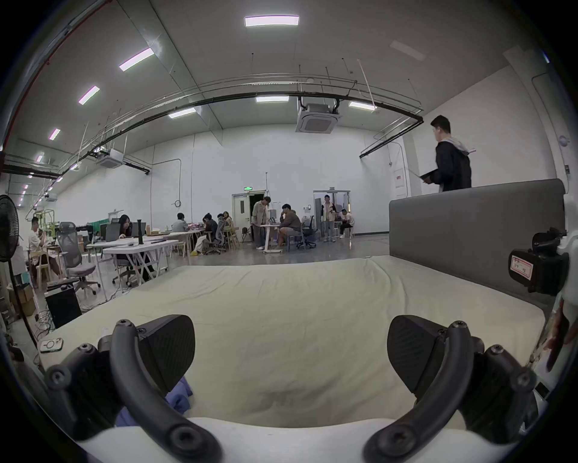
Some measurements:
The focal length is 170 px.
[request] Compute the depth of point (x=292, y=319) in camera coordinates.
[A] 0.59 m
[B] 0.13 m
[C] 0.28 m
[D] 0.06 m
[reply] [A] 0.59 m
[request] how far apart point (x=292, y=319) and point (x=427, y=145)
[A] 8.55 m
[B] 18.17 m
[C] 4.02 m
[reply] [A] 8.55 m
[request] Which one is closer up, point (x=312, y=95) or point (x=325, y=236)?
[A] point (x=325, y=236)
[B] point (x=312, y=95)
[reply] [B] point (x=312, y=95)
[request] Find the distance between point (x=357, y=366) and the camera.
[A] 0.32 m
[B] 0.68 m
[reply] [A] 0.32 m
[request] Farther one, point (x=381, y=292) or point (x=427, y=145)?
[A] point (x=427, y=145)
[B] point (x=381, y=292)
[reply] [A] point (x=427, y=145)
